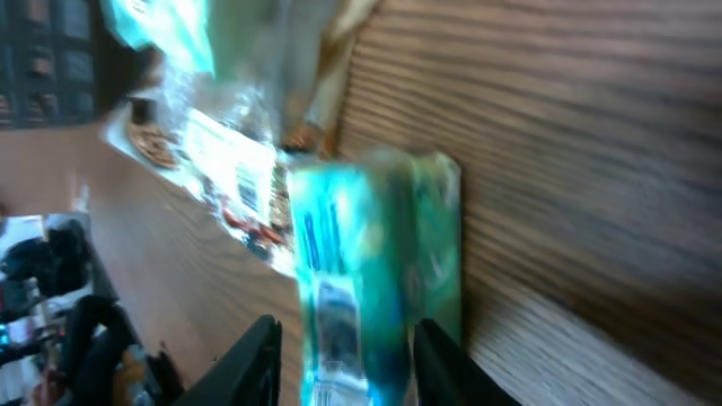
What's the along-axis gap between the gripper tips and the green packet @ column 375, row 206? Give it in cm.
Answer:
0.8 cm
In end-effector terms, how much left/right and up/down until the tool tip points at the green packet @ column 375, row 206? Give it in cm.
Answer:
0.4 cm right, then 3.3 cm up
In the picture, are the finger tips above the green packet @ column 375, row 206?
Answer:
no
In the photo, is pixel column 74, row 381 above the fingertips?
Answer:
no
